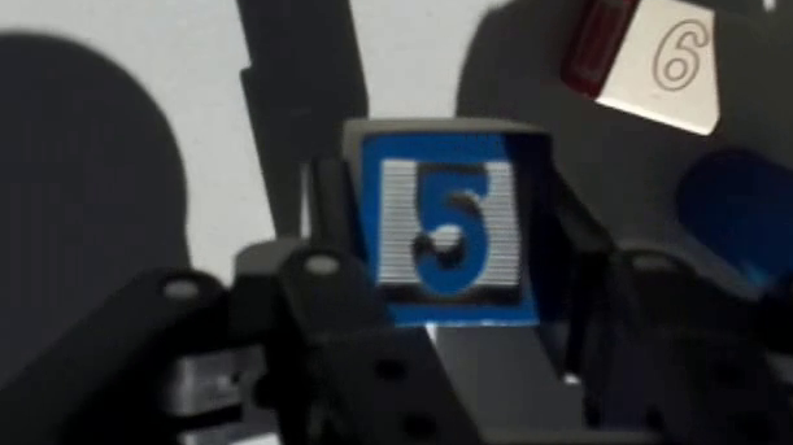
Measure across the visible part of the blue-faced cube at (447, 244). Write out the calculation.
True size ≈ 3.1 cm
Opposite edges: (447, 120), (447, 323)
Size in pixels = 323 − 120 = 203 px
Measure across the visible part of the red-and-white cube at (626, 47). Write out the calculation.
True size ≈ 3.5 cm
Opposite edges: (576, 31), (717, 76)
Size in pixels = √((717 − 576)² + (76 − 31)²) = 148 px
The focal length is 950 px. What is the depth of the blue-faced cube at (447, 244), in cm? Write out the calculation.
Distance = focal length × true size / size in pixels = 950 × 3.1 / 203 = 14.5 cm
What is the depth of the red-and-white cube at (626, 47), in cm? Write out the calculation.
Distance = focal length × true size / size in pixels = 950 × 3.5 / 148 = 22.5 cm
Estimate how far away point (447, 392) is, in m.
0.094
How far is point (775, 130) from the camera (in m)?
0.264
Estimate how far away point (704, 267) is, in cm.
27.4
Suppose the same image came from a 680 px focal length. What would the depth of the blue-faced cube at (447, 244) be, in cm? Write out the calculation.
Distance = focal length × true size / size in pixels = 680 × 3.1 / 203 = 10.4 cm
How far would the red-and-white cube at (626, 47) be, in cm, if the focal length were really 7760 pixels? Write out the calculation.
Distance = focal length × true size / size in pixels = 7760 × 3.5 / 148 = 183.5 cm
